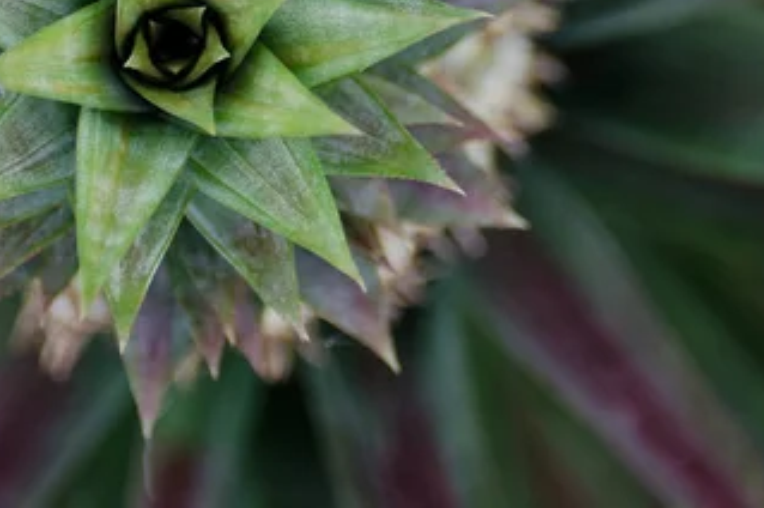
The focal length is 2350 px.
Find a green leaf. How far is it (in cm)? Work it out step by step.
Location: (348, 22)
Edges: (267, 25), (482, 17)
Apparent size = sqrt((482 - 267)^2 + (25 - 17)^2) = 215 px
Actual size ≈ 2.4 cm
Depth = focal length * actual size / apparent size = 2350 * 2.4 / 215 = 26.2 cm
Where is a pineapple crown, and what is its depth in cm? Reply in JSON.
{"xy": [173, 46], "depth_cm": 27.0}
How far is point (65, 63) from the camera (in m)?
0.257
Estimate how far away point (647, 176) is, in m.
0.394
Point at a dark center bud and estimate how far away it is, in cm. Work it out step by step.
Location: (176, 46)
Edges: (123, 63), (219, 32)
Apparent size = sqrt((219 - 123)^2 + (63 - 32)^2) = 101 px
Actual size ≈ 1.1 cm
Depth = focal length * actual size / apparent size = 2350 * 1.1 / 101 = 25.6 cm
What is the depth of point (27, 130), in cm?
26.7
